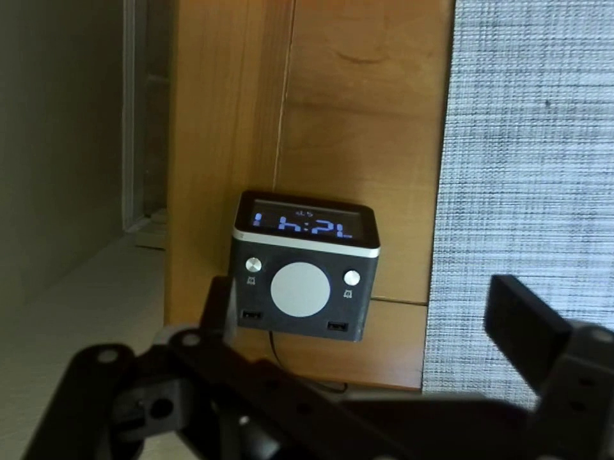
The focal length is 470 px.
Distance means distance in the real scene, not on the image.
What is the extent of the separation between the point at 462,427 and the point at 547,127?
0.315m

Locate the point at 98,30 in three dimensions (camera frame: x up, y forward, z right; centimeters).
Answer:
(32.3, 73.7, -33.6)

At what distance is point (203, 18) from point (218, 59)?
29mm

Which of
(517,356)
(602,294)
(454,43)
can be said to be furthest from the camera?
(602,294)

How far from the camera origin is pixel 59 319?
58.4 cm

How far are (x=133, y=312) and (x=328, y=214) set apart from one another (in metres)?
0.397

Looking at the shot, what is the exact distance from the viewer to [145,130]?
0.931m

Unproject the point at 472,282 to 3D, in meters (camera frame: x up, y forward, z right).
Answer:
(-0.042, 0.384, 0.131)

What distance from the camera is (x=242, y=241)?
0.301m

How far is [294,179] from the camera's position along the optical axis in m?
0.360

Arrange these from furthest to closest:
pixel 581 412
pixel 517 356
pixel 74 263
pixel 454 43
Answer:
1. pixel 74 263
2. pixel 454 43
3. pixel 517 356
4. pixel 581 412

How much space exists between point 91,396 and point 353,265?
0.751 feet

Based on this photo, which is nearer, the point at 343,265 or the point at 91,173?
the point at 343,265

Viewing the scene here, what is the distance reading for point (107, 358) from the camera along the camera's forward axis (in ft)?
0.337

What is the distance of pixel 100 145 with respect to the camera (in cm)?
78.1

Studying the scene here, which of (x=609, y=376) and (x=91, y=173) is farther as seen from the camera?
(x=91, y=173)

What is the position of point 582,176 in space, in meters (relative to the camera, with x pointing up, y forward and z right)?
(0.040, 0.360, 0.201)

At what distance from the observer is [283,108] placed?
0.345m

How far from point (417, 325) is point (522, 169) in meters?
0.145

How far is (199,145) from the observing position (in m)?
0.351

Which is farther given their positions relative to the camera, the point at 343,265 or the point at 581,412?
the point at 343,265

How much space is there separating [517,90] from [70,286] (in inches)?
24.65

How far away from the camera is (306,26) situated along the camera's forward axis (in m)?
0.328
